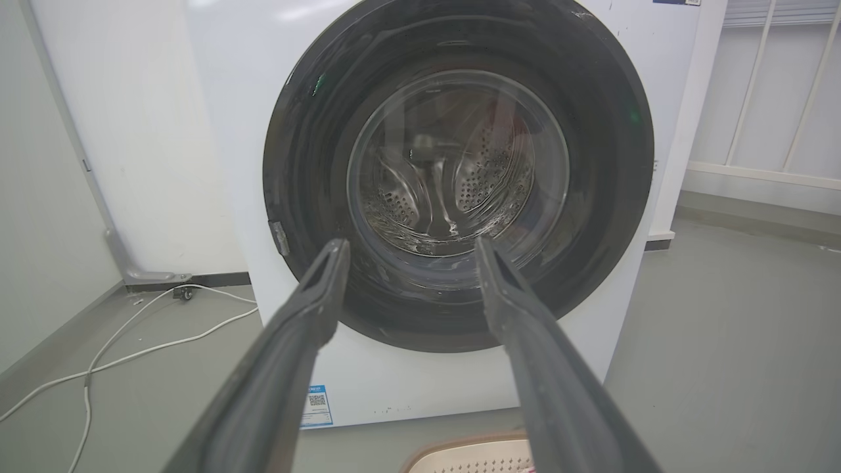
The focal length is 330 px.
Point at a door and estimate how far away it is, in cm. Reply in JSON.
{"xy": [604, 163], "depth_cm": 41.3}
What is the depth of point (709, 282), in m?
1.035
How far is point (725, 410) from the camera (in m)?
0.633
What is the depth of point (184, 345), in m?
0.889
